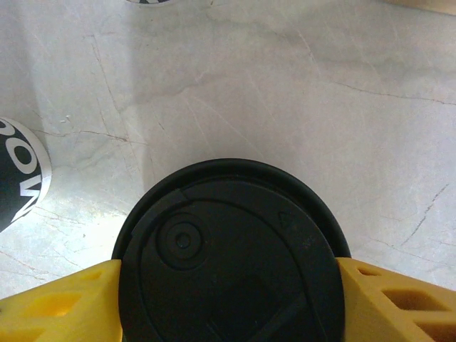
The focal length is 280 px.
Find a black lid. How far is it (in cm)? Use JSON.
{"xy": [229, 246], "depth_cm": 8.7}
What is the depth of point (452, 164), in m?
0.163
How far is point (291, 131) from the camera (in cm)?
16.1
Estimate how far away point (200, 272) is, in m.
0.087
